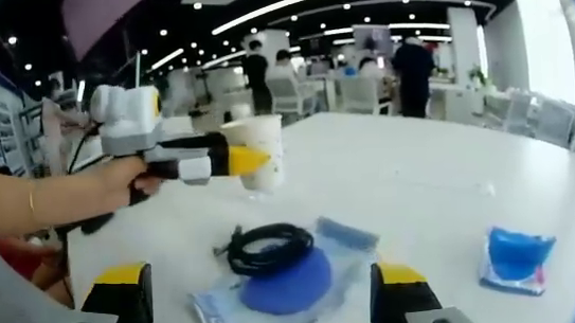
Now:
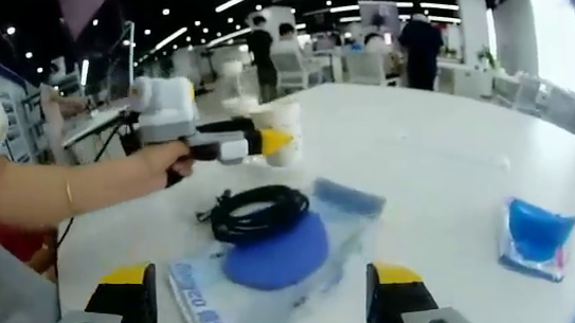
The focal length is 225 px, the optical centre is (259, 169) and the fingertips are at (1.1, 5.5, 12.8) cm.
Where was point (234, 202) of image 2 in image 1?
[246, 239]
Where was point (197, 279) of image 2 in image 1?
[220, 307]
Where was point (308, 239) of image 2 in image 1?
[314, 271]
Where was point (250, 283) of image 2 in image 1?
[266, 309]
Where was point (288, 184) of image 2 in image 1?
[292, 223]
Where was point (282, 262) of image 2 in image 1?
[292, 291]
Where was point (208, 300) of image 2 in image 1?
out of view
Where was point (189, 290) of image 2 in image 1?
[215, 318]
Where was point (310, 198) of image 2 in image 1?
[314, 235]
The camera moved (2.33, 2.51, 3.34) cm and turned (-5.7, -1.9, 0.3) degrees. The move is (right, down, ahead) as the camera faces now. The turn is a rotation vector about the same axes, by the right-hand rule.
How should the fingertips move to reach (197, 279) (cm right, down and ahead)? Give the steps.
In image 1: (220, 307)
Lens distortion: noticeable, but triangulation still works here
Without the rotation = (220, 307) rotated by (5.7, 1.9, -0.3) degrees = (230, 277)
Shift in x = 230 - 197 = 33 px
Pixels from centre = 230 - 259 = -29 px
Depth = (focal length × move right - pixels from centre × move ahead) / shift = (225 × 2.33 - (-29) × 3.34) / 33 = (524.25 - (-96.86)) / 33 = 621.11 / 33 = 18.8 cm
Right of the camera ≈ -5.8 cm
Down from the camera ≈ 10.4 cm
From the fingertips = (right, down, depth) - fingertips = (-5.8, 10.4, 18.8) - (1.1, 5.5, 12.8) = (-6.9, 4.9, 6.0) cm
Would the fingertips close on that exact spot? no
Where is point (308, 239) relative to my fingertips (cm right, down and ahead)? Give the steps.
In image 1: (314, 271)
Lens distortion: too large to triangulate
Estimated depth ≈ 20.5 cm
Right of the camera ≈ 4.7 cm
Down from the camera ≈ 6.8 cm
From the fingertips = (right, down, depth) - fingertips = (4.7, 6.8, 20.5) - (1.1, 5.5, 12.8) = (3.6, 1.3, 7.7) cm
Would the fingertips close on that exact spot? no
